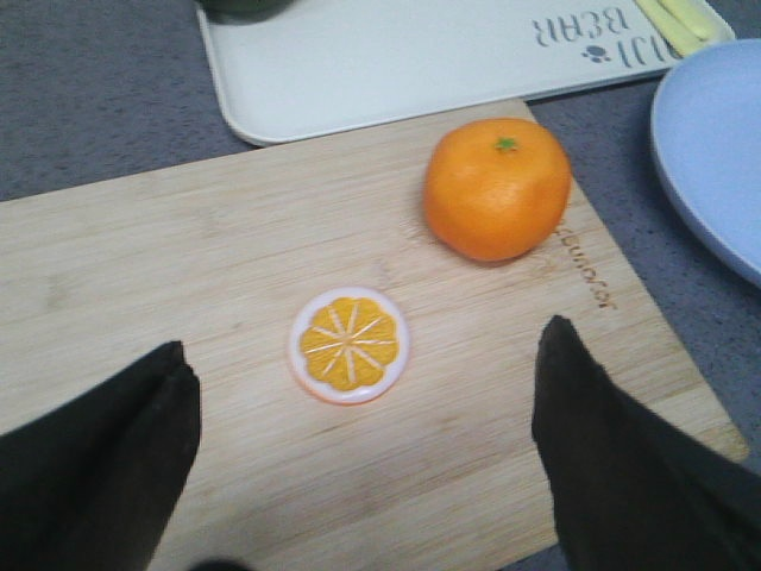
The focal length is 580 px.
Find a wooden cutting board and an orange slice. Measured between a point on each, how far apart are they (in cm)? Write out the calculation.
Wooden cutting board: pixel (205, 255), depth ~ 29.6 cm
Orange slice: pixel (350, 336), depth ~ 27.6 cm
Gap across the image ~ 8.4 cm
Depth gap = 29.6 - 27.6 = 2.0 cm
Straight-line distance = sqrt(gap across the image**2 + depth gap**2) = sqrt(8.4**2 + 2.0**2) = 8.6 cm
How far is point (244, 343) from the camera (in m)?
0.27
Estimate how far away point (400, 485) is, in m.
0.24
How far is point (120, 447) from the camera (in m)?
0.08
